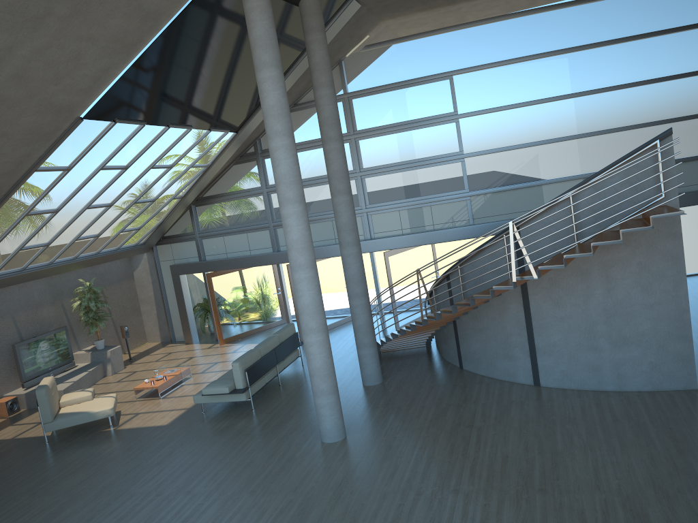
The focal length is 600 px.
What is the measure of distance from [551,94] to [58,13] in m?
10.1

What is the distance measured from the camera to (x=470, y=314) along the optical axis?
10407 mm

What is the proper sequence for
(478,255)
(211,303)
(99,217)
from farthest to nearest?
(211,303), (99,217), (478,255)

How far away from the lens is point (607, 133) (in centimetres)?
1329

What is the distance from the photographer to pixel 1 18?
6.37 m

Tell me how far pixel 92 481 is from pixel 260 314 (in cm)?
861

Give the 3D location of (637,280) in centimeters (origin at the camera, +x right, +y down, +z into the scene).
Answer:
(404, 26, 845)

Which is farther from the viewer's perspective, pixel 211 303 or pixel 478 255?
pixel 211 303

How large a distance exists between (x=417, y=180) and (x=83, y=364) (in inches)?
369

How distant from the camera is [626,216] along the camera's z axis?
8.27m

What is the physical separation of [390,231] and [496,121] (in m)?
3.46

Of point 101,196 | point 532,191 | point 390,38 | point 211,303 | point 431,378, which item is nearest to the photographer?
point 431,378

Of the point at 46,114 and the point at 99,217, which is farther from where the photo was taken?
the point at 99,217

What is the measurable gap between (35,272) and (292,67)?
705 centimetres

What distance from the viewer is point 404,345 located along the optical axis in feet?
40.1

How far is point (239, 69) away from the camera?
11.0 m

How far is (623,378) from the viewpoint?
8763mm

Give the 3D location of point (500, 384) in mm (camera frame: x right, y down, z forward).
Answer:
(2484, 2015, 9902)

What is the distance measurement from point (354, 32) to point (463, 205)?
14.9 ft

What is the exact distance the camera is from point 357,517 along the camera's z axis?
21.7ft

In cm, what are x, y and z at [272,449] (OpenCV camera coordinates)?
(-111, 274, 883)

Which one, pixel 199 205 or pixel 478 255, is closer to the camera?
pixel 478 255

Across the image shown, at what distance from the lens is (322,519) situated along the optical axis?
22.0ft
